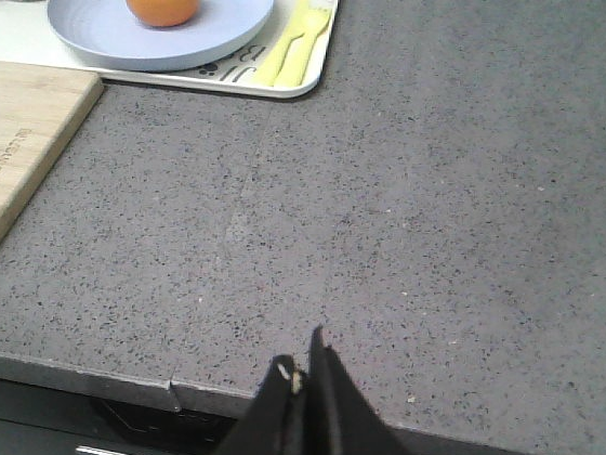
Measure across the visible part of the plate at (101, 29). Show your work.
Real span ~ 18.7 cm
Edge pixels: (57, 35), (254, 35)
Apparent span = 254 - 57 = 197 px
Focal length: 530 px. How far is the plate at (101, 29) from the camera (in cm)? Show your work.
Distance = focal length * real span / apparent span = 530 * 18.7 / 197 = 50.3 cm
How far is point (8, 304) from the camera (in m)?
0.352
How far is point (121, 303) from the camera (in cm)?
34.8
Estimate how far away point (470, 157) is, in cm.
43.4
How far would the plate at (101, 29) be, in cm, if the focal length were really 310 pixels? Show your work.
Distance = focal length * real span / apparent span = 310 * 18.7 / 197 = 29.4 cm
